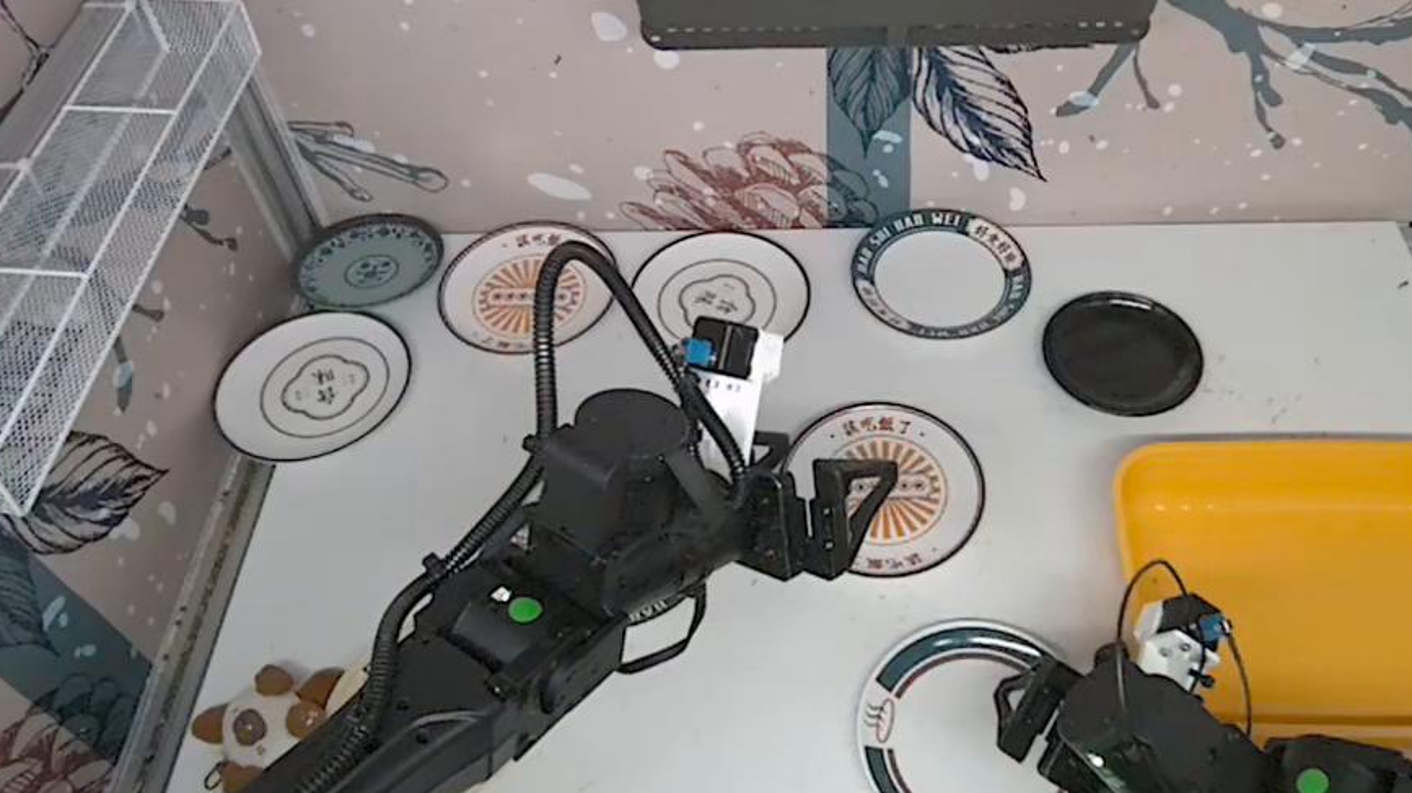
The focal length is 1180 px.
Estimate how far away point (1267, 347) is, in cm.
114.3
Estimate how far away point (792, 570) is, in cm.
66.6
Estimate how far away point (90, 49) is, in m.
0.864
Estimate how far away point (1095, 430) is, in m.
1.082
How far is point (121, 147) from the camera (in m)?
0.873
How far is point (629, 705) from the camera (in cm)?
91.3
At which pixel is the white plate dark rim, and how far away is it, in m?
(311, 383), 1.112 m
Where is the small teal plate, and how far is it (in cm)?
(363, 259), 121.4 cm
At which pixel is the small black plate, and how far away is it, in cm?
(1122, 354), 112.4 cm
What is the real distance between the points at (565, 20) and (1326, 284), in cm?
78.2
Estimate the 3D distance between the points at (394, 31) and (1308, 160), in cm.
89.9
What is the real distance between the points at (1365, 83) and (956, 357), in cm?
47.2
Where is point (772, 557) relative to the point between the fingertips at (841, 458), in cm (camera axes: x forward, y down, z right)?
-8.7, 4.8, -4.1
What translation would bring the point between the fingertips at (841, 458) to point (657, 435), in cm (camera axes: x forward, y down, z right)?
-17.2, -2.8, -9.5
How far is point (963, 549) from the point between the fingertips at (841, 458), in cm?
26.1
